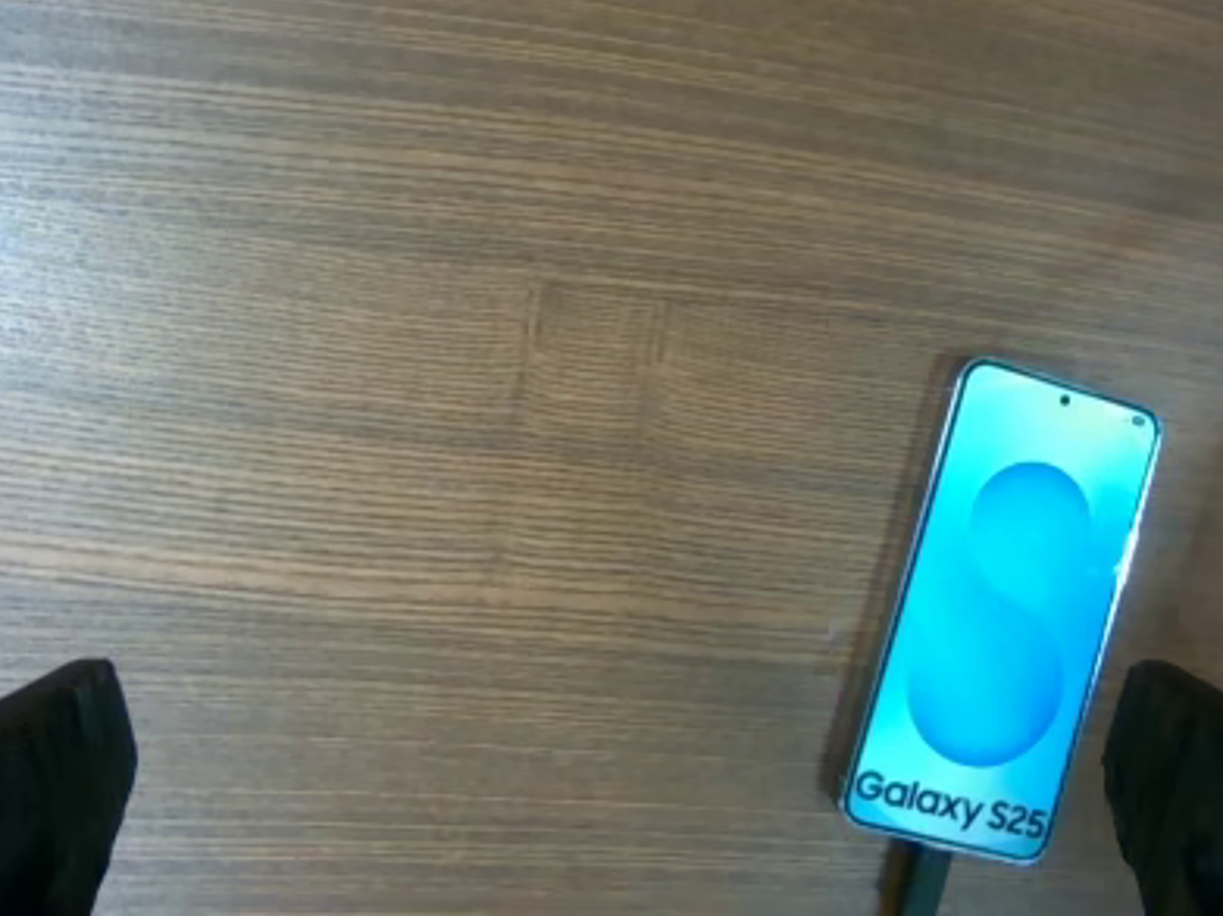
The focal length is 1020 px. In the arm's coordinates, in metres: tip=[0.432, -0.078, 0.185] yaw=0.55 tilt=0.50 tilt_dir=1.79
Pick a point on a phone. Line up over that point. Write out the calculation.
Phone: pixel (1021, 554)
Going straight down, the gripper lands at: (507, 481)
Offset right in the picture ~ 0.156 m
Offset up in the picture ~ -0.023 m
Picture right, in the arm's axes = (cos(yaw), sin(yaw)) = (cos(0.55), sin(0.55)) = (0.853, 0.523)
Picture up, in the arm's axes = (-sin(yaw), cos(yaw)) = (-0.523, 0.853)
Move = offset right * picture right + offset up * picture up = 0.156 * (0.853, 0.523) + (-0.023) * (-0.523, 0.853) = (0.145, 0.062) m
Target = tip + move = (0.432, -0.078) + (0.145, 0.062) = (0.577, -0.016) m
Distance to move = sqrt(0.145**2 + 0.062**2) = 0.158 m
Lined up before moving (within 0.02 m)? 0.158 >= 0.02, so no
